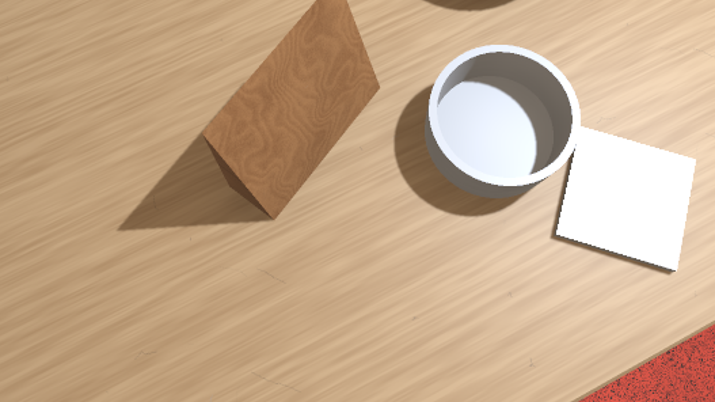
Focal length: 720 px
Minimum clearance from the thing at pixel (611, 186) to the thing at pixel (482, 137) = 0.3 inches
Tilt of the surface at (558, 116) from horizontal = 86°
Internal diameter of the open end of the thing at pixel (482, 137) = 2.9 inches
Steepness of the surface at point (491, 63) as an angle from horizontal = 87°
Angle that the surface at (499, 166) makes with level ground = 0°
